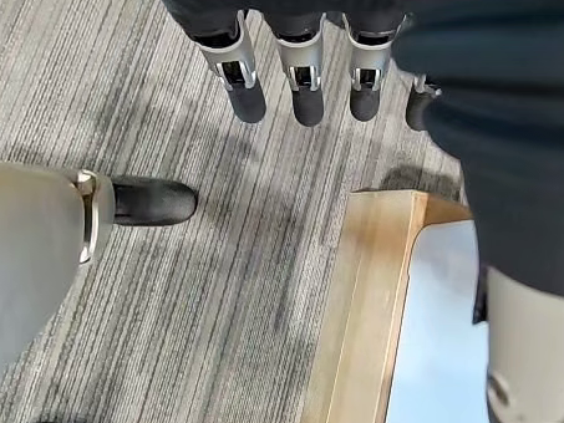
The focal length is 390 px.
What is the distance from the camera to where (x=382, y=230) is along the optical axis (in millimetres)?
522

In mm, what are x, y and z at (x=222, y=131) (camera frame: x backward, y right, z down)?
(-615, -90, -124)

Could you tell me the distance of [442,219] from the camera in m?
0.472

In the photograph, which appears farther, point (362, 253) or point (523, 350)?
point (362, 253)

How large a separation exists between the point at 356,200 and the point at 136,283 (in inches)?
13.60

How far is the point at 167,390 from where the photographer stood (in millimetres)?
584

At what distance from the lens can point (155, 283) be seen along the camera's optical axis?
1.917ft

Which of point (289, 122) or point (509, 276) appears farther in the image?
point (289, 122)

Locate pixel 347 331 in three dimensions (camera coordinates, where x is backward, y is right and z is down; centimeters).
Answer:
(-54.6, 9.4, 17.0)

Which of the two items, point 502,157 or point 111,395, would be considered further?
point 111,395

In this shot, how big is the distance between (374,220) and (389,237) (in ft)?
0.170

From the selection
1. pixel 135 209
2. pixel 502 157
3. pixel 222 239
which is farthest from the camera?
pixel 222 239

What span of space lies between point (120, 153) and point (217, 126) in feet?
0.459

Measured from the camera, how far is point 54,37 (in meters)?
0.572

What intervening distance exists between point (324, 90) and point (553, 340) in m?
0.639

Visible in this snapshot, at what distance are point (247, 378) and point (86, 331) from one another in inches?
9.12

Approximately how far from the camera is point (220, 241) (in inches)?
23.94

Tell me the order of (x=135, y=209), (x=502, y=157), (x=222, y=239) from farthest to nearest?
(x=222, y=239), (x=135, y=209), (x=502, y=157)

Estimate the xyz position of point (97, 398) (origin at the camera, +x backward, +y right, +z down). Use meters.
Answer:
(-0.565, -0.243, 0.251)

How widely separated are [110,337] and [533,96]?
0.613 meters

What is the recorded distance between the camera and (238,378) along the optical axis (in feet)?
1.986

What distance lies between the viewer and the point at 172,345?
587 mm

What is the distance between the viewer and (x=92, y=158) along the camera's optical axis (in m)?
0.572
